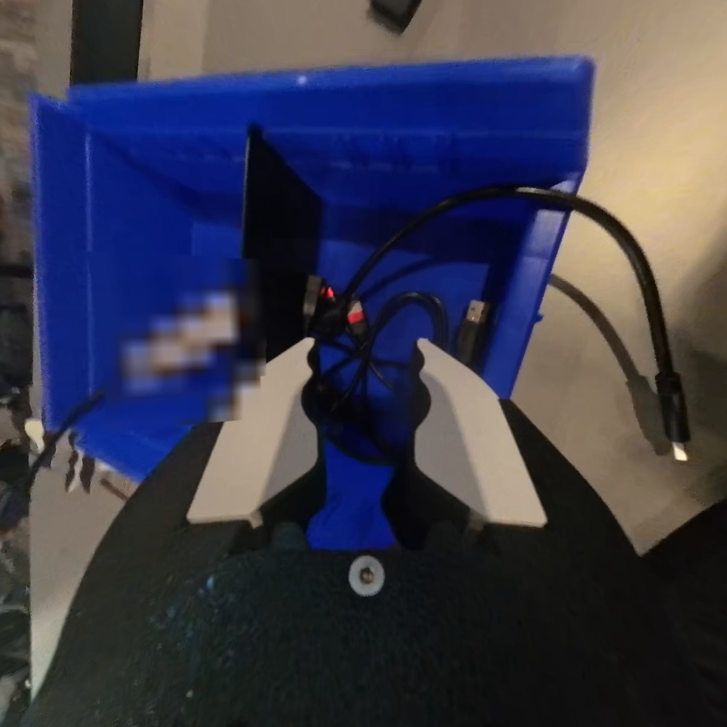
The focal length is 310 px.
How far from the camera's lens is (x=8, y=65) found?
1454mm

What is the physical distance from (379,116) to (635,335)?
0.17m

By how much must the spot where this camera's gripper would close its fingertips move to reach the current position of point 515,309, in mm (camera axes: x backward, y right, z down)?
(-1, 72, -16)

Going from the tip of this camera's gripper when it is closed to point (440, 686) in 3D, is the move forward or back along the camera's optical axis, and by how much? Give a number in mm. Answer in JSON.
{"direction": "back", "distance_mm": 105}

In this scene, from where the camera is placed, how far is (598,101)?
6.37 inches

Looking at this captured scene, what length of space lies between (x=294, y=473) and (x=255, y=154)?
15.7 cm

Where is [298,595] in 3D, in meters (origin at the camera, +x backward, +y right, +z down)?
(-0.047, -0.010, 0.036)

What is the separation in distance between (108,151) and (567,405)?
1.127ft

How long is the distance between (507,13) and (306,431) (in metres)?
0.25

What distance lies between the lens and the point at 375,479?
21.4 centimetres

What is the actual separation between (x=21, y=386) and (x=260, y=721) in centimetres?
260.1

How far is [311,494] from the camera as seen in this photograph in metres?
0.07

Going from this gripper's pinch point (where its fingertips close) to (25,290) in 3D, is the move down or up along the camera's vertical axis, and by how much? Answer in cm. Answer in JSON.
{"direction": "up", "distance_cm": 39.0}

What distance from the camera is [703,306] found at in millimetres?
158

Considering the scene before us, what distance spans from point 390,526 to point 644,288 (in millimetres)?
171

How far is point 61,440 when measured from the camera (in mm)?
375

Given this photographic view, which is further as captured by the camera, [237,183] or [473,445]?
[237,183]

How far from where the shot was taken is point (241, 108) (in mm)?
137

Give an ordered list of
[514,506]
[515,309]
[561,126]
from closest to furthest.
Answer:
[514,506], [561,126], [515,309]

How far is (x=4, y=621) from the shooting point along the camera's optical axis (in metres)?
2.18

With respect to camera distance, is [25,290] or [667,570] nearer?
[667,570]

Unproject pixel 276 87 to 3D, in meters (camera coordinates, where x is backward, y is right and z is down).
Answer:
(-0.120, -0.034, -0.108)

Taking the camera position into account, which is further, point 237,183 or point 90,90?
point 237,183

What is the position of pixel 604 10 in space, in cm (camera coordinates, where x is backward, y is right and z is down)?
(-15.6, 12.3, -18.1)

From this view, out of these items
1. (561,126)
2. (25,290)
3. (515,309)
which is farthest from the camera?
(25,290)

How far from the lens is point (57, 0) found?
298 millimetres

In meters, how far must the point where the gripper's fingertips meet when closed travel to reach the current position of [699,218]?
0.18
